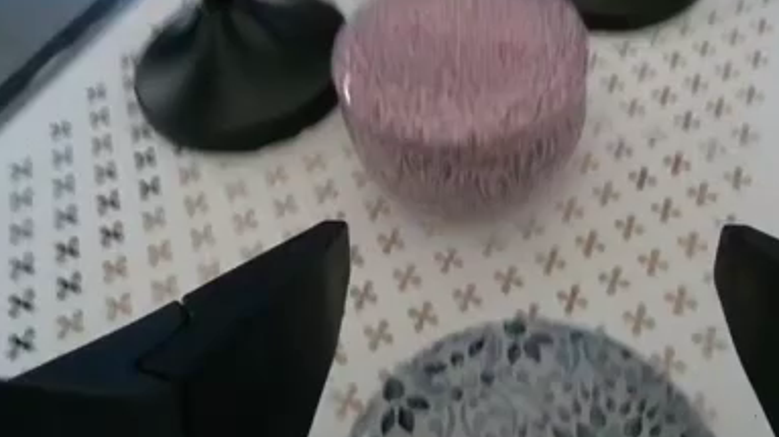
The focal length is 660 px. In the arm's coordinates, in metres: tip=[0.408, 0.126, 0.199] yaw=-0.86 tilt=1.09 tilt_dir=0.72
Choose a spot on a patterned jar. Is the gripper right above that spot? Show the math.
Patterned jar: pixel (523, 415)
Where the gripper would land: (523, 378)
Gap right in the image: about -0.001 m
Gap up in the image: about -0.021 m
Image right, in the arm's axes = (cos(yaw), sin(yaw)) = (cos(-0.86), sin(-0.86)) = (0.652, -0.758)
Image up, in the arm's axes = (-sin(yaw), cos(yaw)) = (0.758, 0.652)
Move = gap right * image right + gap up * image up = -0.001 * (0.652, -0.758) + (-0.021) * (0.758, 0.652) = (-0.017, -0.013) m
Target = tip + move = (0.408, 0.126) + (-0.017, -0.013) = (0.391, 0.113) m
Distance to move = sqrt((-0.017)^2 + (-0.013)^2) = 0.021 m
Lined up (within 0.02 m)? 0.021 >= 0.02, so no
